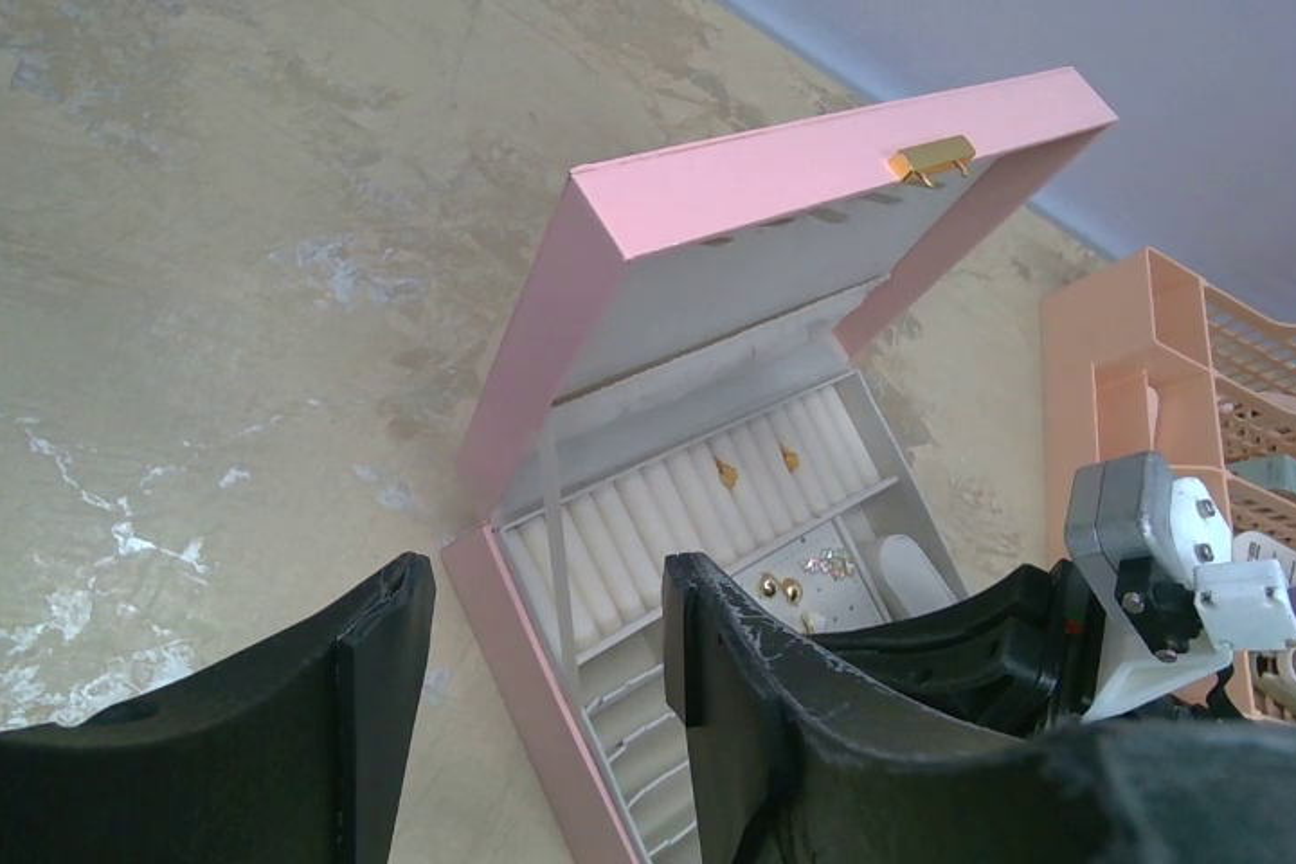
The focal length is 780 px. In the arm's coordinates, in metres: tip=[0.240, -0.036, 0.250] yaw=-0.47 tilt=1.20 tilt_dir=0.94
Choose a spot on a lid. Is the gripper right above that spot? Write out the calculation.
Lid: at (717, 233)
Going straight down, the gripper lands at: (372, 651)
Error right in the image ≈ 0.037 m
Error up in the image ≈ 0.083 m
Image right, in the arm's axes = (cos(yaw), sin(yaw)) = (cos(-0.47), sin(-0.47)) = (0.892, -0.453)
Image up, in the arm's axes = (-sin(yaw), cos(yaw)) = (0.453, 0.892)
Move = error right * image right + error up * image up = 0.037 * (0.892, -0.453) + 0.083 * (0.453, 0.892) = (0.071, 0.057) m
Target = tip + move = (0.240, -0.036) + (0.071, 0.057) = (0.311, 0.021) m
Distance to move = sqrt(0.071^2 + 0.057^2) = 0.091 m
Lined up (within 0.02 m)? 0.091 >= 0.02, so no
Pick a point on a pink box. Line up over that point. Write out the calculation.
Pink box: at (679, 427)
Going straight down, the gripper lands at: (372, 651)
Error right in the image ≈ 0.118 m
Error up in the image ≈ 0.100 m
Image right, in the arm's axes = (cos(yaw), sin(yaw)) = (cos(-0.47), sin(-0.47)) = (0.892, -0.453)
Image up, in the arm's axes = (-sin(yaw), cos(yaw)) = (0.453, 0.892)
Move = error right * image right + error up * image up = 0.118 * (0.892, -0.453) + 0.100 * (0.453, 0.892) = (0.151, 0.036) m
Target = tip + move = (0.240, -0.036) + (0.151, 0.036) = (0.391, 0.000) m
Distance to move = sqrt(0.151^2 + 0.036^2) = 0.155 m
Lined up already (within 0.02 m)? 0.155 >= 0.02, so no
